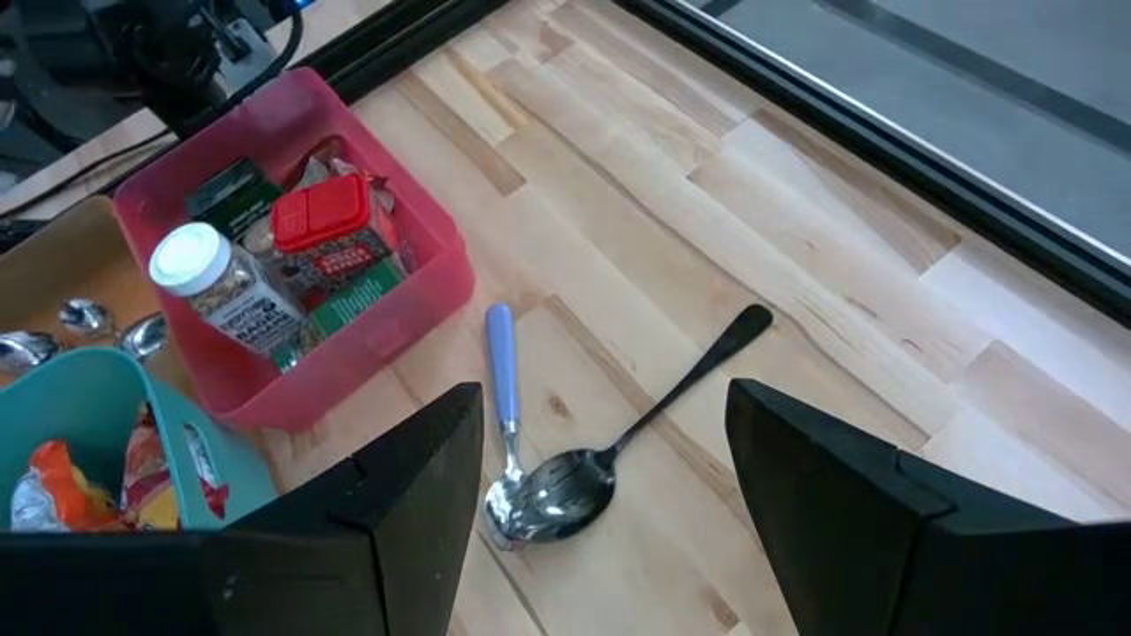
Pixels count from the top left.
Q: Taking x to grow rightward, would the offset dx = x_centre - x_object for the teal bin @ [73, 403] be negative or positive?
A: positive
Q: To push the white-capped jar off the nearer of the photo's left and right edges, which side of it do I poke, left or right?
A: right
